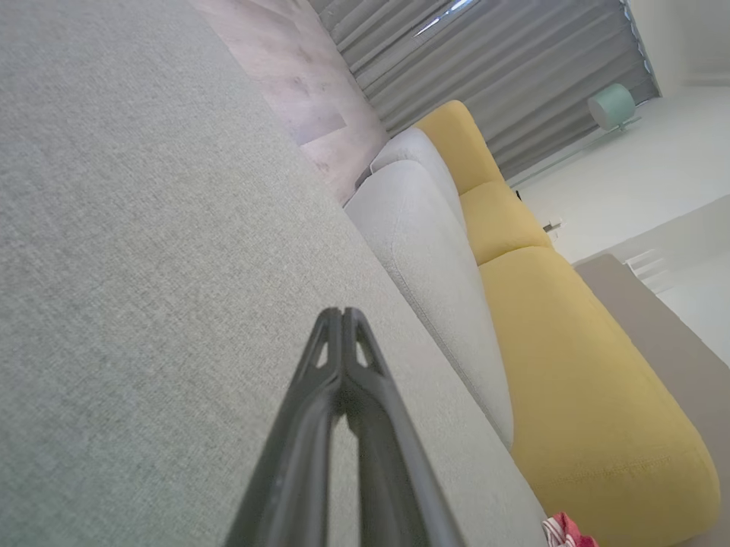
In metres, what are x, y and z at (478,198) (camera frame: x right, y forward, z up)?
(0.724, 2.459, 0.480)

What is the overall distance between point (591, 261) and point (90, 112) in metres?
2.053

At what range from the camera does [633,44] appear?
117.11 inches

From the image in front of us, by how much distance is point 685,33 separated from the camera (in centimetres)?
283.0

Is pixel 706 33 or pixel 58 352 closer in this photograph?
pixel 58 352

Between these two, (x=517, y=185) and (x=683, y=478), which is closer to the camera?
(x=683, y=478)

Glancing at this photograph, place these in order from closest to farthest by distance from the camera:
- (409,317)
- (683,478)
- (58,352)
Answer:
(58,352)
(409,317)
(683,478)

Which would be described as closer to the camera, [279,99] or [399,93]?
[279,99]

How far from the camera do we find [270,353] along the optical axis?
0.194 meters

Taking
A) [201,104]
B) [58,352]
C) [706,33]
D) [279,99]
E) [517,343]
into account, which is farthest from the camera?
[706,33]

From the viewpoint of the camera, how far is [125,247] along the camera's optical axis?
0.150 meters

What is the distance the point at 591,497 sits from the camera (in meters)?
0.738

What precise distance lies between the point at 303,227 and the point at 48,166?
176 millimetres

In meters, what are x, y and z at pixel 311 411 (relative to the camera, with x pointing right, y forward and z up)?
(-0.010, 0.068, -0.026)

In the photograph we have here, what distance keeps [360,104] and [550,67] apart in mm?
1589

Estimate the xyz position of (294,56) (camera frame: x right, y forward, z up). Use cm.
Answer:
(-36.9, 195.1, 113.7)

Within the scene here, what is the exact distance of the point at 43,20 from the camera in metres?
0.172

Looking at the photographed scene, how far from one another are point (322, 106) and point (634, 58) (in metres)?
2.682

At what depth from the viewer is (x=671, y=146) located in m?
2.310

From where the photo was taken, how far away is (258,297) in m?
0.206

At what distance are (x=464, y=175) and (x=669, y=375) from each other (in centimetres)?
186.2

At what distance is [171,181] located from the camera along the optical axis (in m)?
0.191

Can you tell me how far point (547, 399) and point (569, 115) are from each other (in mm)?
3114
